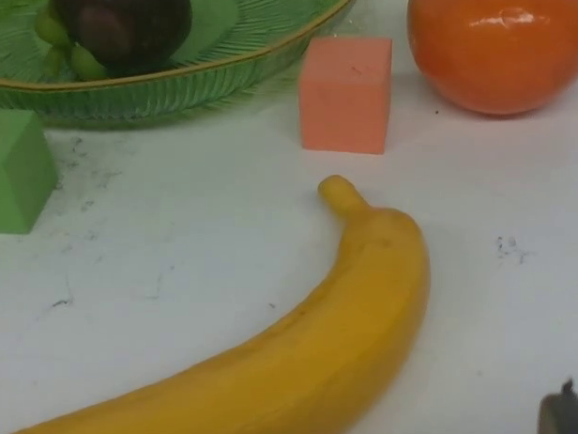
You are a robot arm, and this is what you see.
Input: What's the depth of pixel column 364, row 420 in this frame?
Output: 25.6 cm.
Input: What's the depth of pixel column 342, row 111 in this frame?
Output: 34.3 cm.
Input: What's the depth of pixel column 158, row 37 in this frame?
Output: 38.1 cm.
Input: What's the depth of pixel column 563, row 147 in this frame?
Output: 34.8 cm.
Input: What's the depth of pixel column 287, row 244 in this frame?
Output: 31.8 cm.
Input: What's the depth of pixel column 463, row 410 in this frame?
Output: 25.6 cm.
